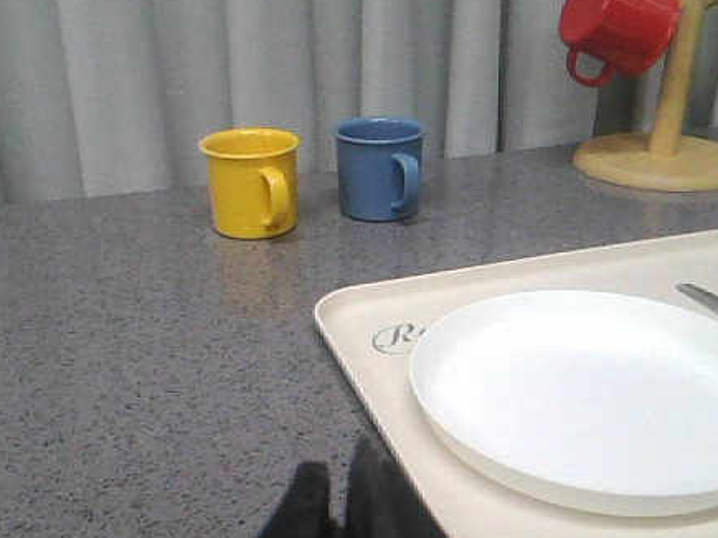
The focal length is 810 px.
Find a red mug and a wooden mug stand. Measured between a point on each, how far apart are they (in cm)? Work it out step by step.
Red mug: at (618, 17), depth ≈ 64.9 cm
Wooden mug stand: at (669, 160), depth ≈ 74.3 cm
Difference across the image ≈ 12.2 cm
Depth difference = 74.3 − 64.9 = 9.4 cm
Straight-line distance = √(difference across the image² + depth difference²) = √(12.2² + 9.4²) = 15.4 cm
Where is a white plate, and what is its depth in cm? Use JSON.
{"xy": [603, 403], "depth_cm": 40.7}
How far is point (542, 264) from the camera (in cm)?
54.9
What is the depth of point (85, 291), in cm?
54.9
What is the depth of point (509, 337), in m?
0.462
